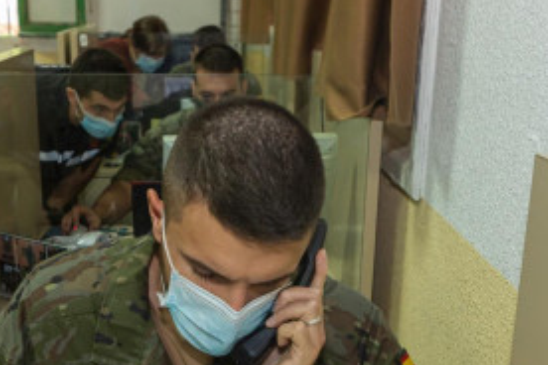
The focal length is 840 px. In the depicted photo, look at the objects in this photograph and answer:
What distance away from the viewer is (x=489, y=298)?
129 cm

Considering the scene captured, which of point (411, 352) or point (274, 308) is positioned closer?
point (274, 308)

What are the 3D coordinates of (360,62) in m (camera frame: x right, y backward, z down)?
(0.18, -1.81, -0.25)

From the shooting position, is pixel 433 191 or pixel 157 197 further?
pixel 433 191

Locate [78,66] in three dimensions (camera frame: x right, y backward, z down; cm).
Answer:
(-77, -333, -45)

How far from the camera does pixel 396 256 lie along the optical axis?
194 centimetres

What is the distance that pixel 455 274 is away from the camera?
1.48m

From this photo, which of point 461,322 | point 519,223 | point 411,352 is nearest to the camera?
point 519,223

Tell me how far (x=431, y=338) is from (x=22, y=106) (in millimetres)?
1342

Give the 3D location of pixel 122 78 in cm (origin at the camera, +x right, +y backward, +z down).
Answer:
(-46, -254, -31)

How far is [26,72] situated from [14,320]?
138 centimetres

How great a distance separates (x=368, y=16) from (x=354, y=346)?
2.79 feet

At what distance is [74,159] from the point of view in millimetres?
2667

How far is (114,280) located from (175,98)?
1.50 meters

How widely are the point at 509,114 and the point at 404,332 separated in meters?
0.75

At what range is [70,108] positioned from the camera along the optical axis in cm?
264

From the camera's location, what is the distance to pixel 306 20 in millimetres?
2369

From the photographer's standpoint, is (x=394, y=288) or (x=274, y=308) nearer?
(x=274, y=308)

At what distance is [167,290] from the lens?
1.08 metres

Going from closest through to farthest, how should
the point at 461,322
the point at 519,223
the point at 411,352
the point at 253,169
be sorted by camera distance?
the point at 253,169 < the point at 519,223 < the point at 461,322 < the point at 411,352

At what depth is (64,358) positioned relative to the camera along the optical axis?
1115 millimetres

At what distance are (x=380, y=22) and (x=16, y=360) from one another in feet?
3.53

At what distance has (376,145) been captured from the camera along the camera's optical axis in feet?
6.32
